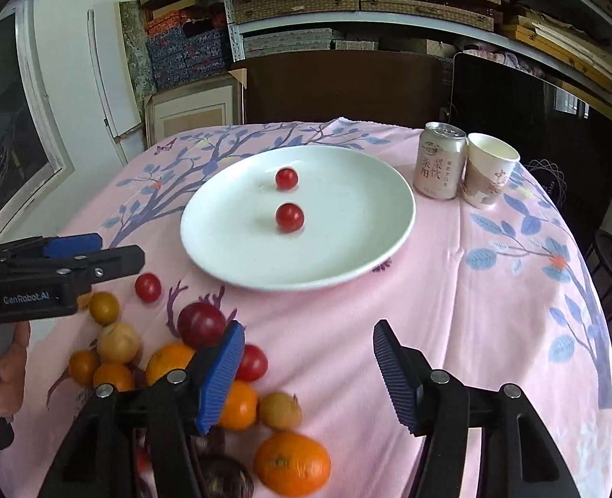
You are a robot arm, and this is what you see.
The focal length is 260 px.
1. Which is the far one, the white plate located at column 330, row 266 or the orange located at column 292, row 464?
The white plate
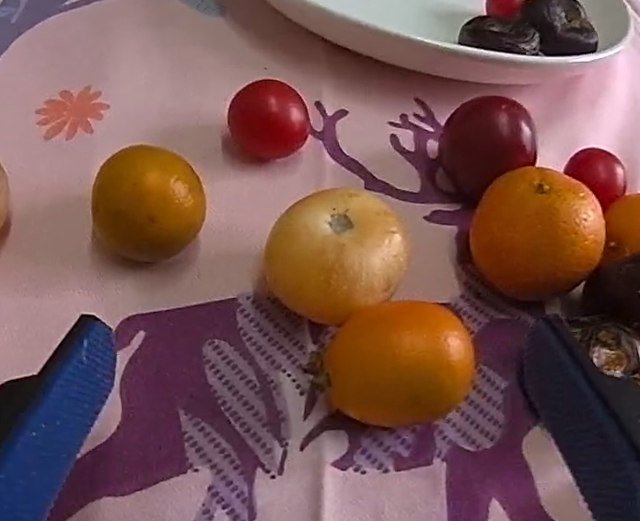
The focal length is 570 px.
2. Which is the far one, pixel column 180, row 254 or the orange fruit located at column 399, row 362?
Pixel column 180, row 254
